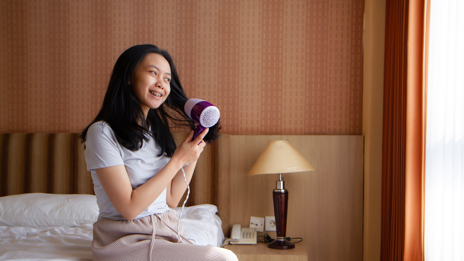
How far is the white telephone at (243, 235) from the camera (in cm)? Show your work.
Edges: (230, 234), (256, 234)
Actual size parallel to the image plane ≈ 16.9 cm
Size in the image = 256 − 230 = 26 px
Focal length ≈ 320 px
Depth = focal length × actual size ÷ size in the image = 320 × 16.9 ÷ 26 = 208.0 cm
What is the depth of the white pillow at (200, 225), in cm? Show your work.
Edges: (181, 220), (221, 220)
Actual size parallel to the image plane ≈ 22.9 cm
Size in the image = 221 − 181 = 40 px
Depth = focal length × actual size ÷ size in the image = 320 × 22.9 ÷ 40 = 183.2 cm
